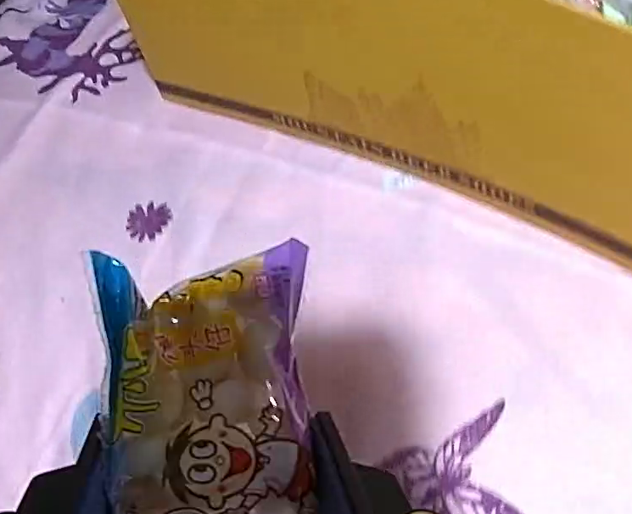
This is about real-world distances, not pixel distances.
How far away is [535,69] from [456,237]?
0.096 m

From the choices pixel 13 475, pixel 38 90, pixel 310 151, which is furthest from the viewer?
pixel 38 90

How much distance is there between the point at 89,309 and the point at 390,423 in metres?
0.156

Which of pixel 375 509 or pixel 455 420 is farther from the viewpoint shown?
pixel 455 420

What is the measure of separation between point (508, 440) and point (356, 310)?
8.7cm

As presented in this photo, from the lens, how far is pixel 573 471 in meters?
0.183

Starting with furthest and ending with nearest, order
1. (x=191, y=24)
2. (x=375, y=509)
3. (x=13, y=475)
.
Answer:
(x=191, y=24), (x=13, y=475), (x=375, y=509)

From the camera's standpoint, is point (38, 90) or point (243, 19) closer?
point (243, 19)

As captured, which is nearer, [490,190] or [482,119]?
[482,119]

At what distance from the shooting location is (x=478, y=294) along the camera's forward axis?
22.8 cm

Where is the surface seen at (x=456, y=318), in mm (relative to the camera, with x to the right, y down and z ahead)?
(63, 26, 224)

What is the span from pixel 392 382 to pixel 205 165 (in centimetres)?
15.7

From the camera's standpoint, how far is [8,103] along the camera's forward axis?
35.3cm

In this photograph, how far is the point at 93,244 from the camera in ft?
0.870

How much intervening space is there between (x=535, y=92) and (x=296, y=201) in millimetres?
133

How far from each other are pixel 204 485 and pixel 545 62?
6.67 inches

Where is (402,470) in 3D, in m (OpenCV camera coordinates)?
(0.036, 0.082, 0.192)

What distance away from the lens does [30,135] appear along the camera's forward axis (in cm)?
32.5

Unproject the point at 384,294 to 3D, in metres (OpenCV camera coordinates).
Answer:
(0.031, 0.016, 0.233)

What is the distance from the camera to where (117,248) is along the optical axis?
262 mm

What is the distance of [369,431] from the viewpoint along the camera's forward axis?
202 mm

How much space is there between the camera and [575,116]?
0.177 meters

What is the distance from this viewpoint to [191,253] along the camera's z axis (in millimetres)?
255
